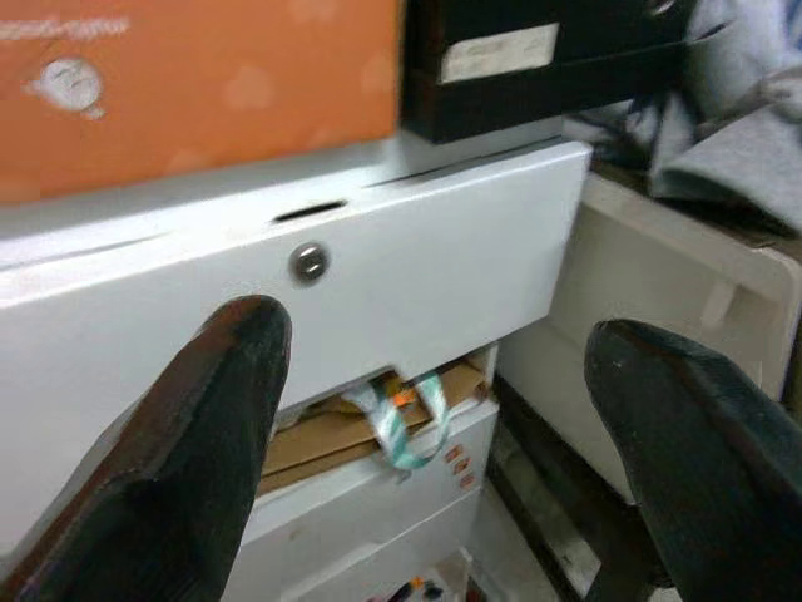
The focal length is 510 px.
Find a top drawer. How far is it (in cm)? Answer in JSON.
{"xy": [444, 257], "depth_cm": 32.0}
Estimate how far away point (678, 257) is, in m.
0.32
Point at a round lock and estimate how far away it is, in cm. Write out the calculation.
Position in the image: (310, 257)
Endpoints: (293, 273), (326, 251)
Size in pixels = sqrt((326 - 293)^2 + (273 - 251)^2) = 40 px
Actual size ≈ 2.0 cm
Distance from the camera = focal length * actual size / size in pixels = 510 * 2.0 / 40 = 25.5 cm
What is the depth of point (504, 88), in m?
0.26
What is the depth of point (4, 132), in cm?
17.8
